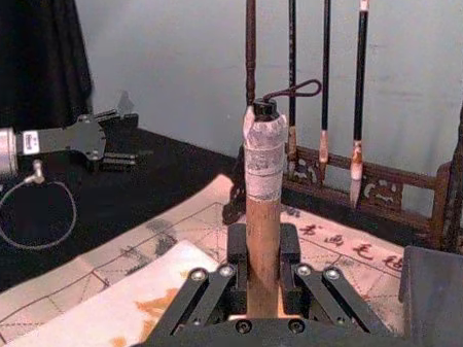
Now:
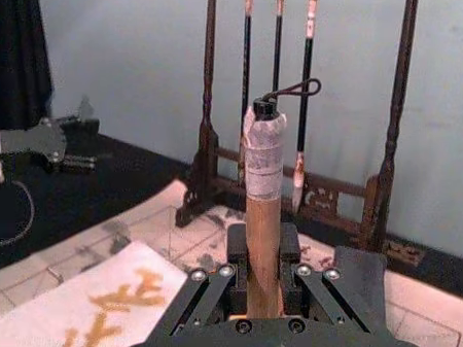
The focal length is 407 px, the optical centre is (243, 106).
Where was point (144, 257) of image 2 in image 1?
[191, 258]
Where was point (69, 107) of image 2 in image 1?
[109, 103]
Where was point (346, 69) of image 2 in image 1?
[406, 45]
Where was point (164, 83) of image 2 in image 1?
[204, 73]
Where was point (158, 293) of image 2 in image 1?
hidden
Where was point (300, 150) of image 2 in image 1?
[358, 139]
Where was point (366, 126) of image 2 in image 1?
[433, 108]
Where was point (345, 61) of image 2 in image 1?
[405, 36]
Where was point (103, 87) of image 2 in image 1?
[141, 80]
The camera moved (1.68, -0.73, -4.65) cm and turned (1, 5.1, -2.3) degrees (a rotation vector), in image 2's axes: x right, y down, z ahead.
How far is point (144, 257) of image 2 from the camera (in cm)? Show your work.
In image 1: (191, 258)
Lens distortion: small
Corrected for the turn = (191, 258) rotated by (-1, -5.1, 2.3) degrees = (147, 266)
Shift in y = 266 - 257 = 9 px, too small to triangulate
Depth ≈ 48.6 cm
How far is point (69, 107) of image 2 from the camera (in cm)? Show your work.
In image 1: (109, 103)
Lens distortion: small
Corrected for the turn = (109, 103) rotated by (-1, -5.1, 2.3) degrees = (68, 104)
Shift in y = 104 - 107 = -3 px, too small to triangulate
Depth ≈ 102.3 cm
